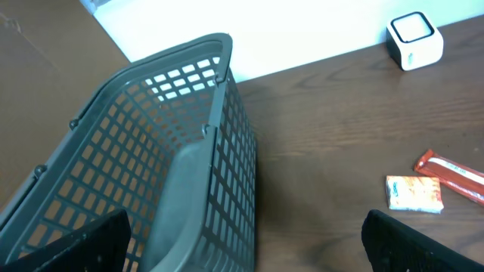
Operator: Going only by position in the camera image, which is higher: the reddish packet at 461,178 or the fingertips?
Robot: The reddish packet at 461,178.
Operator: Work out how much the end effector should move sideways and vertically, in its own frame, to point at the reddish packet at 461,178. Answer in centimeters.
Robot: Right 34.2 cm, down 15.6 cm.
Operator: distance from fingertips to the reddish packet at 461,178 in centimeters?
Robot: 44.7 cm.
